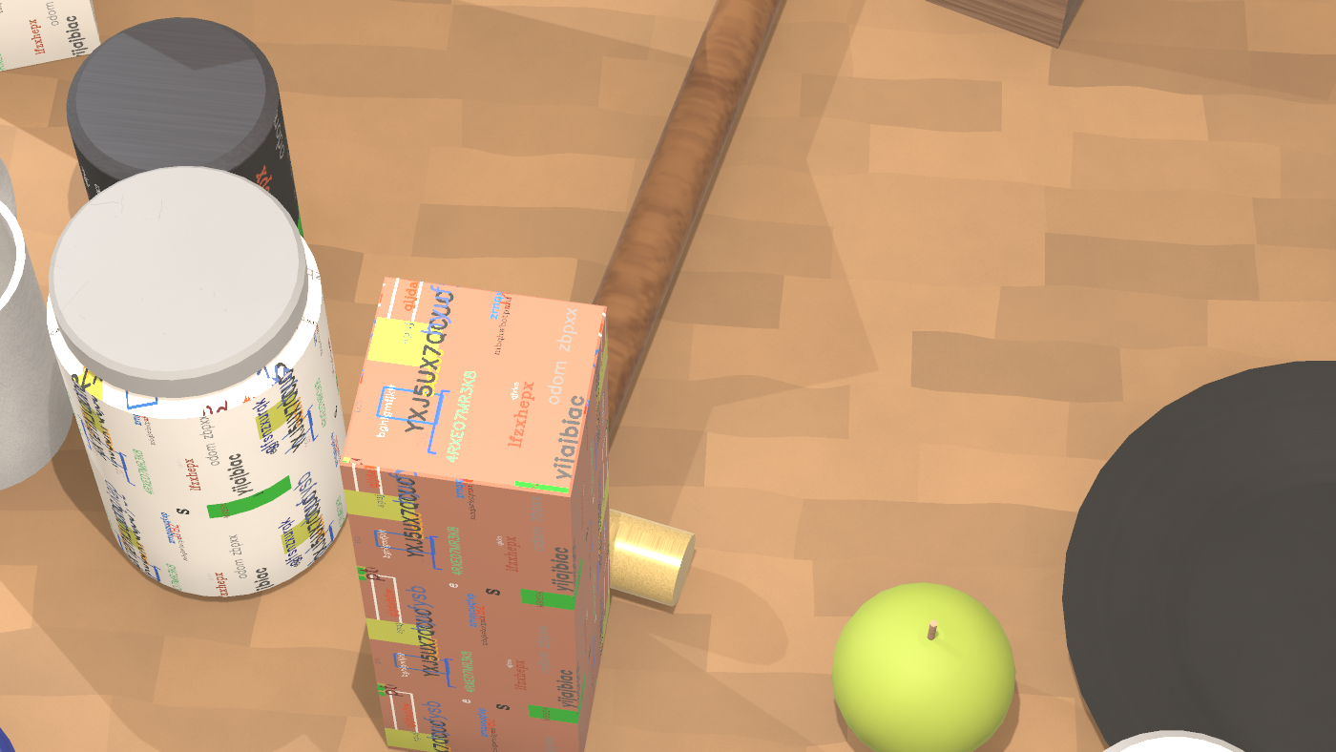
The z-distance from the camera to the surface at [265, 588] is 1027 millimeters.
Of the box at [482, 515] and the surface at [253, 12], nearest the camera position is the box at [482, 515].
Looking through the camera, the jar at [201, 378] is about 908 millimeters away.
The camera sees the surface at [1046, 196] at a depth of 1127 millimeters.
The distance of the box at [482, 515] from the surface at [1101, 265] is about 355 millimeters.
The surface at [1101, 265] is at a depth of 1111 millimeters.
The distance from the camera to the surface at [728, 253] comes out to 1112 millimeters.
